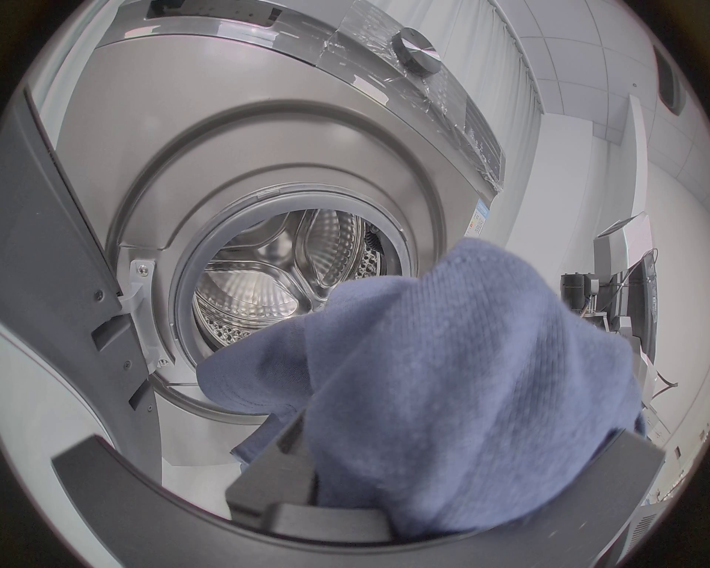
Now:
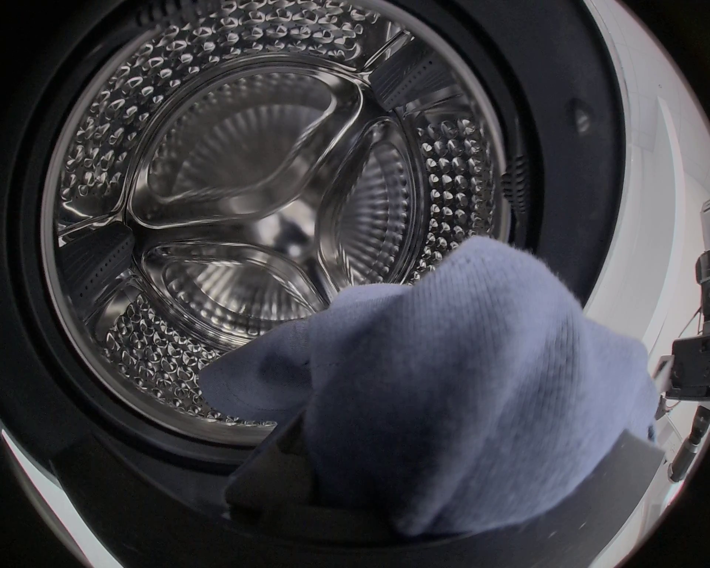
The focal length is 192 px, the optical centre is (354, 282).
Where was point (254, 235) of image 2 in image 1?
[255, 253]
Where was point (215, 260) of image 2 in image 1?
[230, 270]
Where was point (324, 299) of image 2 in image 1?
[301, 290]
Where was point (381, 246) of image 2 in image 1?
[335, 254]
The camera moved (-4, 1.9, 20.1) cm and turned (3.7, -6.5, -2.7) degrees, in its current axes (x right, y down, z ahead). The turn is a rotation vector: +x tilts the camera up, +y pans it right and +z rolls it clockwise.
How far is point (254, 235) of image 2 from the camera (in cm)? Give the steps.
Match in image 1: (255, 253)
Lens distortion: too large to triangulate
Depth by eye ~ 25.5 cm
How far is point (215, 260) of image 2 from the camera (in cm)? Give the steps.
Match in image 1: (230, 270)
Lens distortion: too large to triangulate
Depth by eye ~ 24.7 cm
